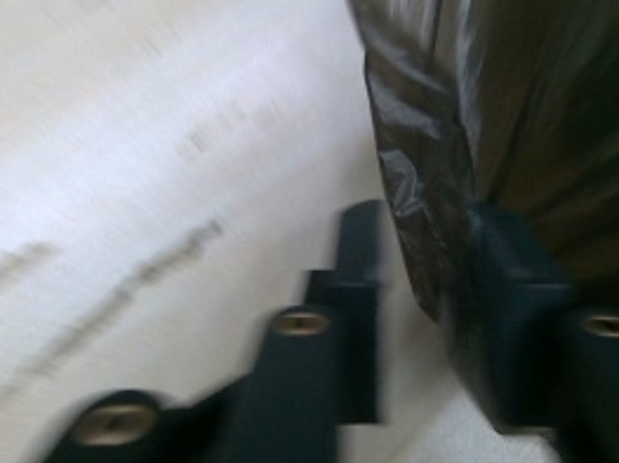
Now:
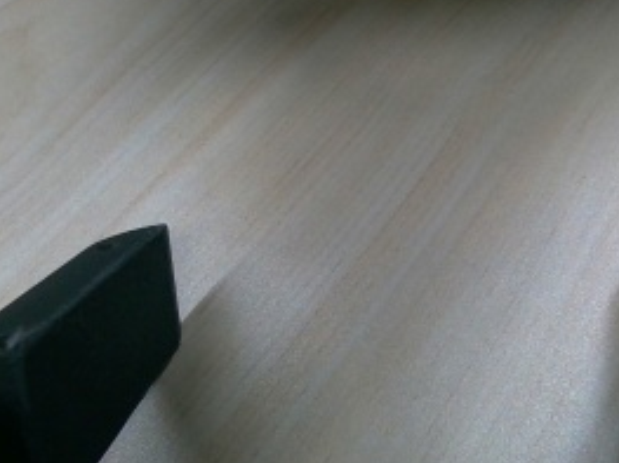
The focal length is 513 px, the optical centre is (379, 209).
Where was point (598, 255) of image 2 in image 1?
out of view
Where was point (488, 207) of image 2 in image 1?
out of view
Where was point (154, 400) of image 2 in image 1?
out of view
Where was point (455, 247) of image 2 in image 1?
out of view
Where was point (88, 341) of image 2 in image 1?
on the gripper
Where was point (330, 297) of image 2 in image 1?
out of view
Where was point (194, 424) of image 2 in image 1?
out of view
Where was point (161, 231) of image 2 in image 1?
on the gripper
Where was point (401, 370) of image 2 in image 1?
out of view
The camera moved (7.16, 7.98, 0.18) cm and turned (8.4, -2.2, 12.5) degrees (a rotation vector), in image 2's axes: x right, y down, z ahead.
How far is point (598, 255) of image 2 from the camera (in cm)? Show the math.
In image 1: out of view, so can't triangulate
Depth ≈ 10.5 cm
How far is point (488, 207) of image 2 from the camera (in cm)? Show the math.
In image 1: out of view, so can't triangulate
Depth ≈ 10.9 cm
